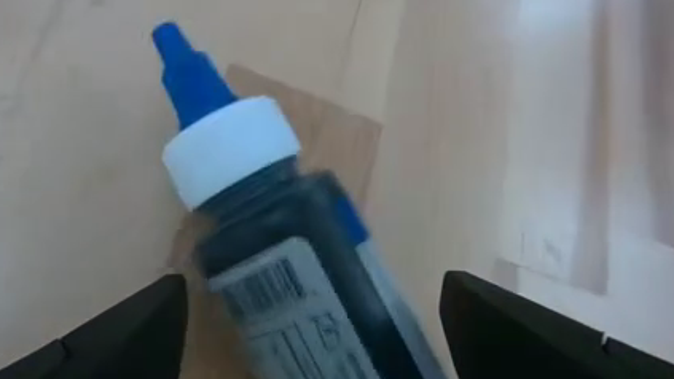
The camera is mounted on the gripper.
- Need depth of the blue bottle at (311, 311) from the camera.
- around 3.6 inches
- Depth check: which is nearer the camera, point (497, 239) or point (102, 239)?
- point (102, 239)
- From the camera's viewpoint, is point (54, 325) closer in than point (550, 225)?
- yes
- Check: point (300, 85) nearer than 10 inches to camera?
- yes
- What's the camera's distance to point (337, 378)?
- around 3.6 inches
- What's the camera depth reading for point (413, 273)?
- around 5.9 inches
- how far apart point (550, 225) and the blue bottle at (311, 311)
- around 4.5 inches
